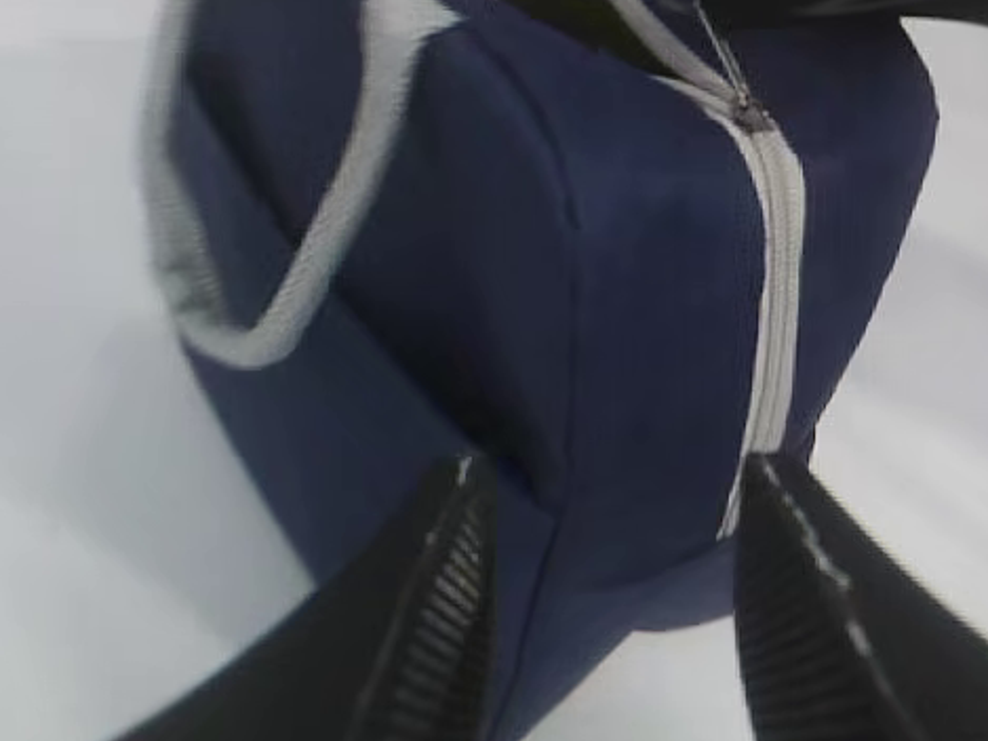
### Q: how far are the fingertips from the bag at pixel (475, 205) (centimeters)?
Approx. 10.5 cm

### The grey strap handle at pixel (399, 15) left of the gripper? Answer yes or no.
Yes

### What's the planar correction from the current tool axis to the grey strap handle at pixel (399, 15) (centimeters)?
4.3 cm to the left, then 4.6 cm up

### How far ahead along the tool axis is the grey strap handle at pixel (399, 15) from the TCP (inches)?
Approx. 4.3 in

